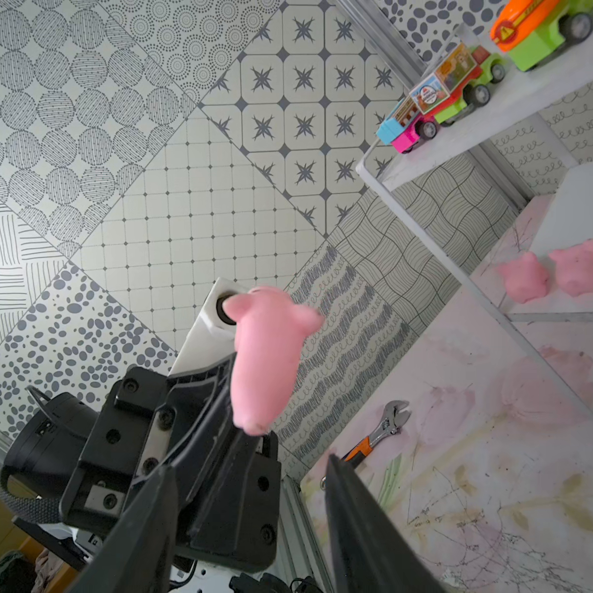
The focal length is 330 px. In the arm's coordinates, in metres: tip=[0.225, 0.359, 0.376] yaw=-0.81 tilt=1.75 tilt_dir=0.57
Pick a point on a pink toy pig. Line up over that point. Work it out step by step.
Pink toy pig: at (276, 324)
Spot straight below the gripper: below the image
Error right in the image ≈ 0.034 m
Error up in the image ≈ 0.015 m
Image right, in the arm's axes = (cos(yaw), sin(yaw)) = (cos(-0.81), sin(-0.81)) = (0.689, -0.724)
Image up, in the arm's axes = (-sin(yaw), cos(yaw)) = (0.724, 0.689)
Move = error right * image right + error up * image up = 0.034 * (0.689, -0.724) + 0.015 * (0.724, 0.689) = (0.034, -0.014) m
New position = tip + move = (0.225, 0.359) + (0.034, -0.014) = (0.259, 0.345) m
Distance to move = sqrt(0.034^2 + (-0.014)^2) = 0.037 m
Lined up before the move (within 0.02 m)? 0.037 >= 0.02, so no
